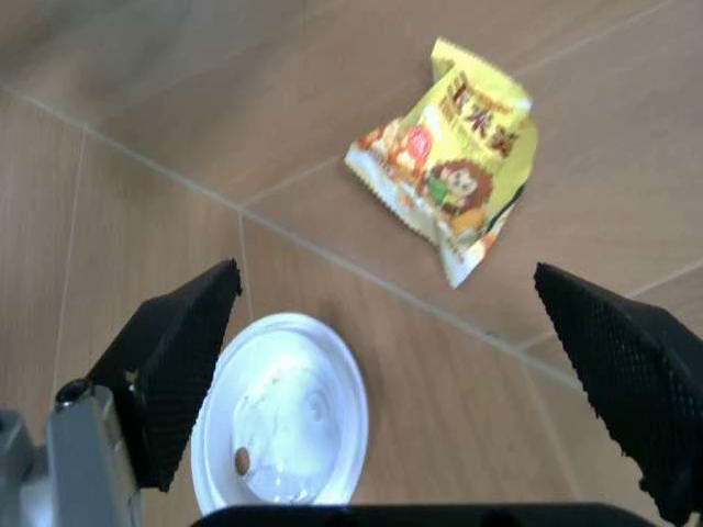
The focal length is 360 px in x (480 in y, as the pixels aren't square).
The camera depth at the spot at pixel (x=358, y=75) is 29.3 cm.
In camera coordinates, the yellow snack wrapper @ (x=449, y=176) has a depth of 24.2 cm.
The lid @ (x=280, y=411) sits 20.4 cm from the camera.
The depth of the spot at pixel (x=167, y=156) minus the depth of the spot at pixel (x=635, y=325) comes out to 22.1 cm.
When the spot at pixel (x=381, y=175) and the spot at pixel (x=24, y=93) are compared by distance to the camera, the closer is the spot at pixel (x=381, y=175).
Of the spot at pixel (x=638, y=255) and the spot at pixel (x=534, y=169), the lower depth value goes to the spot at pixel (x=638, y=255).
